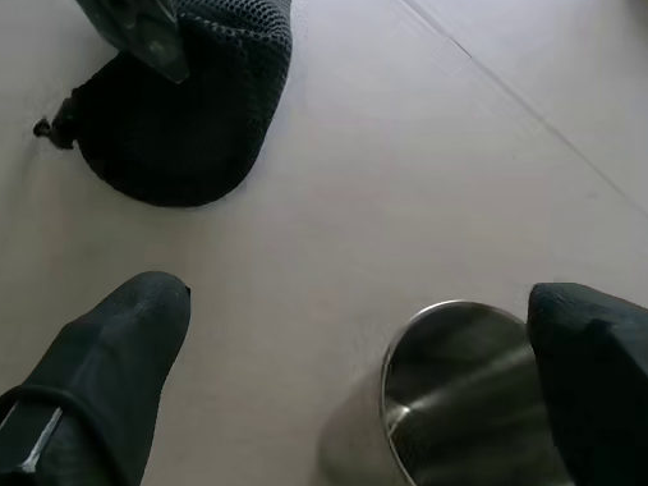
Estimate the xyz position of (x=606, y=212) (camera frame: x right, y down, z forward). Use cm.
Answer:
(16.5, -1.7, 30.2)

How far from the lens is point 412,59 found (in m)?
0.32

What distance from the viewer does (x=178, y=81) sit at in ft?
0.64

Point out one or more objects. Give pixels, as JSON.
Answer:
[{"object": "metal cup", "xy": [476, 423]}, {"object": "thin knotted cord", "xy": [55, 127]}]

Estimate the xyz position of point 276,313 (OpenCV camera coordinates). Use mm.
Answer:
(-20, 30, 211)

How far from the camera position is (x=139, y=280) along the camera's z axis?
0.09 meters

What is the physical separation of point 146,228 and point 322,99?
0.410 ft

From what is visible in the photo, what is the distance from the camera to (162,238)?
0.703ft

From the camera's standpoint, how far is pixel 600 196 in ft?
1.00

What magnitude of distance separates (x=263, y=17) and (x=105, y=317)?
172mm

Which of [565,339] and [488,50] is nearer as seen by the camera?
[565,339]

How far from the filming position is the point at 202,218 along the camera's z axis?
225 mm

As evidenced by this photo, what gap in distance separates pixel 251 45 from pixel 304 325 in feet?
0.38

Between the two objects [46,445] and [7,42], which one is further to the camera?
[7,42]

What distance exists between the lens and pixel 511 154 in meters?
0.30

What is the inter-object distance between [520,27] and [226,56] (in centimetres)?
25.6

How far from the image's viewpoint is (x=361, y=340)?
215 mm
